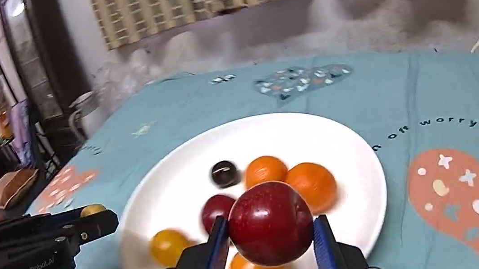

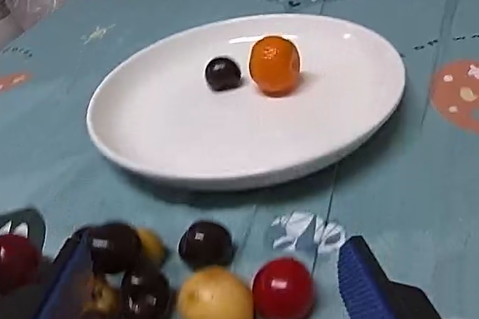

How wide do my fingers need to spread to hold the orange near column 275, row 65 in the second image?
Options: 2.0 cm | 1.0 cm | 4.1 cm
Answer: 4.1 cm
